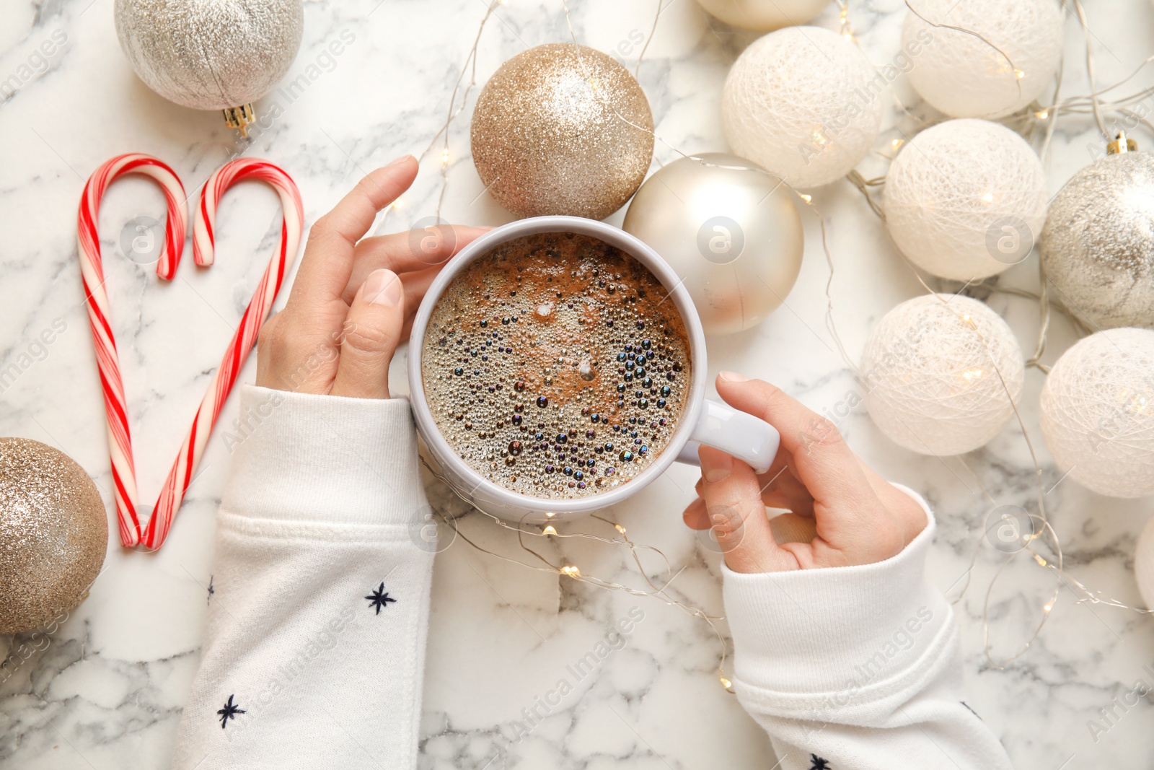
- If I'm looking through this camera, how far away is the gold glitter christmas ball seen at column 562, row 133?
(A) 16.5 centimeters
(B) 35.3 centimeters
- B
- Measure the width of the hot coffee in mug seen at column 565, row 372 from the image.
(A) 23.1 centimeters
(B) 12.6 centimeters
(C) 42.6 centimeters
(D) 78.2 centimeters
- B
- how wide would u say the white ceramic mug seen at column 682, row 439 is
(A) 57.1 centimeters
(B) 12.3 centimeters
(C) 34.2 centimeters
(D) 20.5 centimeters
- B
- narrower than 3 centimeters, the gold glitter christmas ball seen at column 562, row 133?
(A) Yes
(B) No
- B
